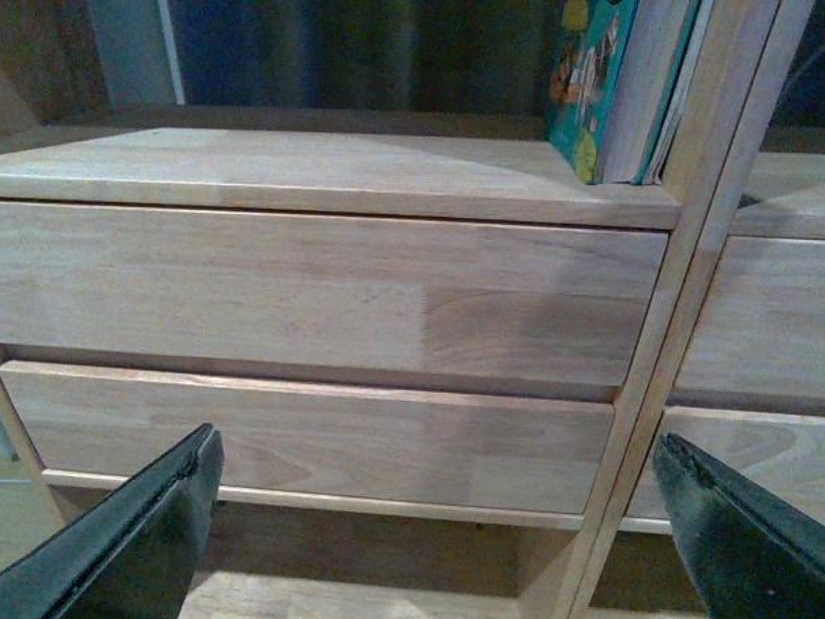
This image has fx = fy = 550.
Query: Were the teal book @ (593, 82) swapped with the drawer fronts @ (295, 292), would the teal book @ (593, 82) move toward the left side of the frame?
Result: Yes
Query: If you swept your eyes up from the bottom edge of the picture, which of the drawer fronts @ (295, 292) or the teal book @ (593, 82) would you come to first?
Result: The drawer fronts
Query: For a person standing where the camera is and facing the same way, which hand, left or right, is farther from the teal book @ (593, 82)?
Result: Left
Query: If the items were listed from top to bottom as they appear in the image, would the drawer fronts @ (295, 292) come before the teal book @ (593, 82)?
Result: No
